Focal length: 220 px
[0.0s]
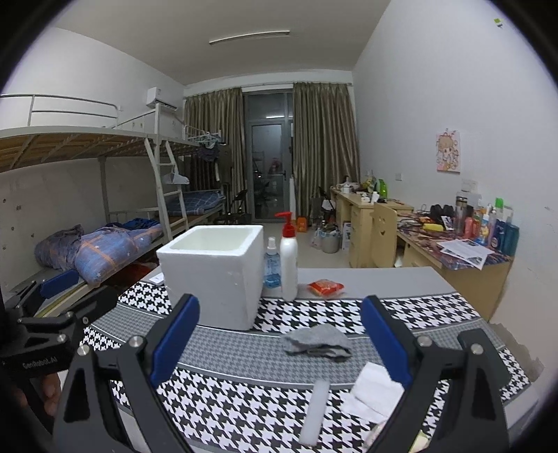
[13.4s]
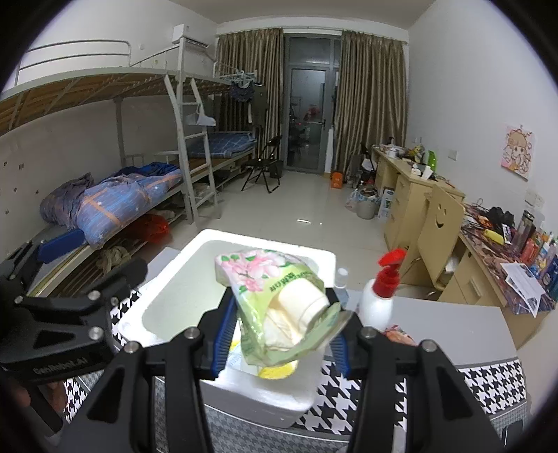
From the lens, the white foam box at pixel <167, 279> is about 19.6 centimetres away.
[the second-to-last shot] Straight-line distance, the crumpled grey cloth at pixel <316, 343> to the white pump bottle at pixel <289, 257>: 19.1 centimetres.
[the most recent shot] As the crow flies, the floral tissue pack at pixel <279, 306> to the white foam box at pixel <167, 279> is 14.9 centimetres.
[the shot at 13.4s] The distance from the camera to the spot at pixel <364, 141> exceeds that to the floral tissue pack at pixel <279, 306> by 298.8 centimetres.
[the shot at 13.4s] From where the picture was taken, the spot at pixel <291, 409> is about 10.5 centimetres away.
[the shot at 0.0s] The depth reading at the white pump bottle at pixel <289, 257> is 44.6 centimetres.
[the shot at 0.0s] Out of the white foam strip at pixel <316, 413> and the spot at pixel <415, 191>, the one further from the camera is the spot at pixel <415, 191>.
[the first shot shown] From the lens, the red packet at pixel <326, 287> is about 48.4 centimetres away.
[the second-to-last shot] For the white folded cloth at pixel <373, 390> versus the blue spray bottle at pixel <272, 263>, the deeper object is the blue spray bottle.
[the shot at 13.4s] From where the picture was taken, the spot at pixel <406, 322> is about 33.6 centimetres away.
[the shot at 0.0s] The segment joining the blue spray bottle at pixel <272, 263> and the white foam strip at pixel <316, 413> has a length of 36.4 centimetres.
